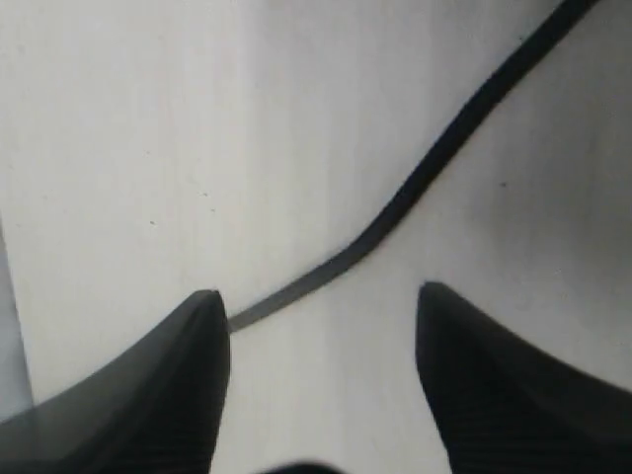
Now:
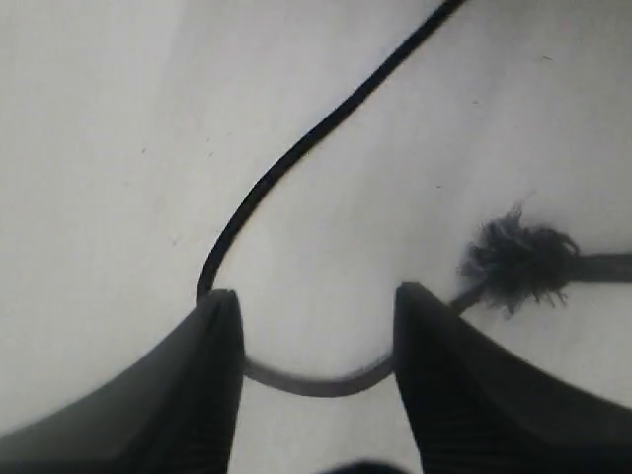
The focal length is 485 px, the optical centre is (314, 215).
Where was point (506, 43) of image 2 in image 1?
out of view
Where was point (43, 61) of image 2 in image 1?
[43, 141]
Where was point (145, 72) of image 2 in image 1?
[124, 122]
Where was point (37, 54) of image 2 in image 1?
[36, 136]
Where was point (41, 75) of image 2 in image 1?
[46, 156]
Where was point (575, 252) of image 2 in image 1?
out of view
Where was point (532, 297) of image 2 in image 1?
out of view
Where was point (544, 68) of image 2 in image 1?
out of view
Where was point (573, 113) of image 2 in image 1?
out of view
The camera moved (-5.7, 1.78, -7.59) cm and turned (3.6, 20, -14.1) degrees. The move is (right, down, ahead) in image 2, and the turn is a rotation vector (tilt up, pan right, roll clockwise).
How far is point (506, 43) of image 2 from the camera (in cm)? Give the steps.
Match in image 1: out of view, so can't triangulate
Depth by eye: about 23.2 cm
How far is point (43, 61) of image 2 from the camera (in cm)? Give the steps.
Match in image 1: (43, 141)
Lens distortion: small
Without the rotation = (43, 141) rotated by (-3.6, -20, 14.1) degrees = (-203, 46)
Parallax in x = -203 - 43 = -246 px
Pixels from centre = -203 - 314 = -517 px
Depth = (focal length * move right - pixels from centre * move ahead) / parallax = (485 * (-5.7) - (-517) * (-7.59)) / (-246) = (-2764.5 - 3924.03) / (-246) = -6688.53 / (-246) = 27.2 cm
